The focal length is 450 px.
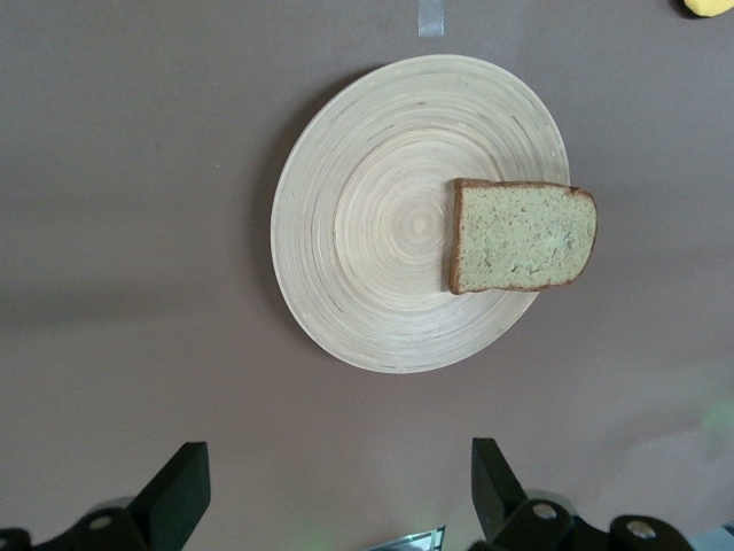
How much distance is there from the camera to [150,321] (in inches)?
15.47

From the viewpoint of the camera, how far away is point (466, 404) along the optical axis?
1.847 ft

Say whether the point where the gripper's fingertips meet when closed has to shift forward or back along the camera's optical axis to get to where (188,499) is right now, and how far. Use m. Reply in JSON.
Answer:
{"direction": "back", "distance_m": 0.030}

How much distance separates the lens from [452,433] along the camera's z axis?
57.2cm

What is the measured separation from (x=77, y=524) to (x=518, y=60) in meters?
0.47

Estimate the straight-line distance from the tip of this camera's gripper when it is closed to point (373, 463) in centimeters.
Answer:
41.4

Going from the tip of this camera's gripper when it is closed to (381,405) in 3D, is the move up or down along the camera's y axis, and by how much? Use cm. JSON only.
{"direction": "down", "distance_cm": 8.4}

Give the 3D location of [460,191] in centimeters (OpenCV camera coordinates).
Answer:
(8.5, -8.5, 42.2)

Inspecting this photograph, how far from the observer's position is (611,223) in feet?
1.76

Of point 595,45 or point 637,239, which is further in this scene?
point 637,239

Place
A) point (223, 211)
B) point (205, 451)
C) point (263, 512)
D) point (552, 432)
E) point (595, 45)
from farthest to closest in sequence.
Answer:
1. point (552, 432)
2. point (263, 512)
3. point (595, 45)
4. point (223, 211)
5. point (205, 451)

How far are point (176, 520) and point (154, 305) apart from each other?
30.0 centimetres

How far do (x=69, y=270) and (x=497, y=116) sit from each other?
390 millimetres

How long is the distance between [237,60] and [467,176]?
0.751 ft

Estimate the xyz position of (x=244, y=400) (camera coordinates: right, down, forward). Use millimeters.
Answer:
(-129, 122, 453)

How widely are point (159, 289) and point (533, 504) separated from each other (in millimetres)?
360

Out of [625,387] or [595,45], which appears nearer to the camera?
[595,45]

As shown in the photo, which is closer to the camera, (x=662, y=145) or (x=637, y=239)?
(x=662, y=145)

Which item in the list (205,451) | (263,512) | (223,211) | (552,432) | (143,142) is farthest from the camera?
(552,432)

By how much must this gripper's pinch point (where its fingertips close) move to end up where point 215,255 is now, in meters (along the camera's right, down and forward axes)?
(-0.127, -0.084, 0.228)

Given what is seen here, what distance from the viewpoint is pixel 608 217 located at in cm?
53.1

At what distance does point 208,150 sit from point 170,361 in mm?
195

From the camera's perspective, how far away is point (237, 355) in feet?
1.42

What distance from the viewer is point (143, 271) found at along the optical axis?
376mm

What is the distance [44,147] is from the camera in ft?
1.05

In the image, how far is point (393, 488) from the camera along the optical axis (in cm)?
57.2

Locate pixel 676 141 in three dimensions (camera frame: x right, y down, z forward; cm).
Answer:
(36.2, -16.4, 52.2)
